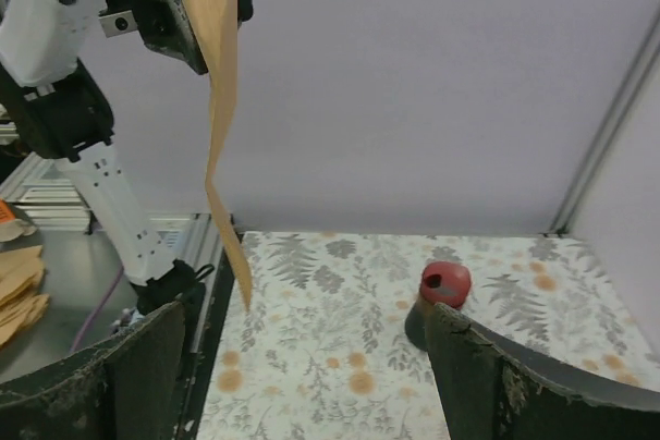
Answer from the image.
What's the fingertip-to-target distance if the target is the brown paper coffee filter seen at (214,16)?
roughly 11.7 cm
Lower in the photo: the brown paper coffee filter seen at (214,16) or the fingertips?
the fingertips
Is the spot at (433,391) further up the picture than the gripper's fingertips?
no
